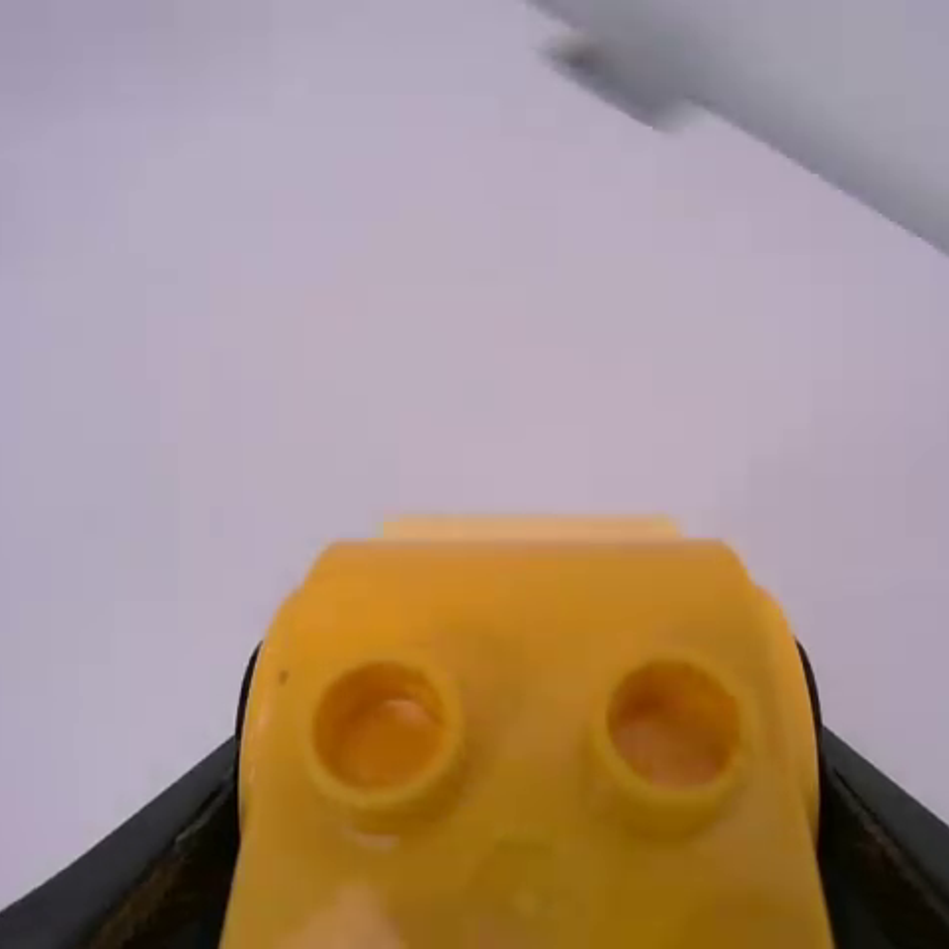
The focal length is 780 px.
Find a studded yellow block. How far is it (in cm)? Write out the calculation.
Pixel: (528, 736)
Endpoints: (244, 734), (813, 734)
Apparent size = 813 - 244 = 569 px
True size ≈ 5.2 cm
Distance from the camera = focal length * true size / apparent size = 780 * 5.2 / 569 = 7.1 cm
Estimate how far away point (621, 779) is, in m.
0.061
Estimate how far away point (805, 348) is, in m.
0.301
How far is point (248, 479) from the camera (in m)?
0.248
